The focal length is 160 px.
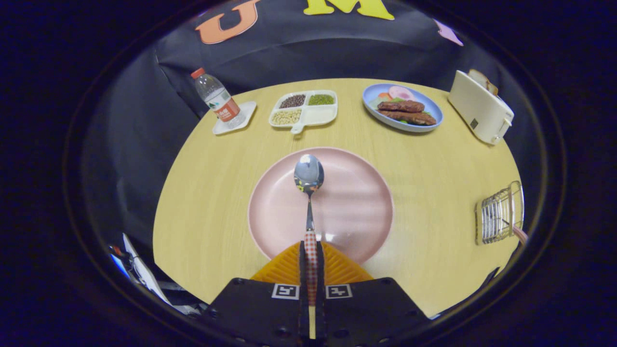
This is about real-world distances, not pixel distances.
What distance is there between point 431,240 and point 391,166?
0.16 m

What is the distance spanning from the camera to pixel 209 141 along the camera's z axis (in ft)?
1.26

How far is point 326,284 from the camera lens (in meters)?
0.07

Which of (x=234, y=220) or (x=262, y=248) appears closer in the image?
(x=262, y=248)

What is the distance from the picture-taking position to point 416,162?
240mm

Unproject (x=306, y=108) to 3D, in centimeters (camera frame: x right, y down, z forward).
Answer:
(-1.5, -18.9, 34.2)

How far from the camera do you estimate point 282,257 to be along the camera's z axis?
0.11 m

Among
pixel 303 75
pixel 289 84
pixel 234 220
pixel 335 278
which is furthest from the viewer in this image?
pixel 303 75

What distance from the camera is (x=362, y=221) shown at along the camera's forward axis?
205 millimetres

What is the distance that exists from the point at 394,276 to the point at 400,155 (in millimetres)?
238

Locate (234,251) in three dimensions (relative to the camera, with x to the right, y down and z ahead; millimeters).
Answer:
(-139, 152, 215)

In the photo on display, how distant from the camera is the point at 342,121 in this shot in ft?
1.06

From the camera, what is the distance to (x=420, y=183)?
22.0 centimetres

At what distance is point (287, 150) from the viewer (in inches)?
12.05

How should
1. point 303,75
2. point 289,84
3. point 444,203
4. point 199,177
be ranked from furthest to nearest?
point 303,75 → point 289,84 → point 199,177 → point 444,203

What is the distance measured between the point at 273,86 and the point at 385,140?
481 mm

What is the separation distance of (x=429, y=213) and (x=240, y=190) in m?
0.34

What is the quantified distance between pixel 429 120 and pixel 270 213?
0.38 metres

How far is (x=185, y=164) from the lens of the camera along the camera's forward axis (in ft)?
1.19

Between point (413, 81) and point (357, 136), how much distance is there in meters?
0.54

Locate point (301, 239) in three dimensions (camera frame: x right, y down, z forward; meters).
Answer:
(-0.016, 0.105, 0.209)

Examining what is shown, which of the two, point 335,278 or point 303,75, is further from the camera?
point 303,75
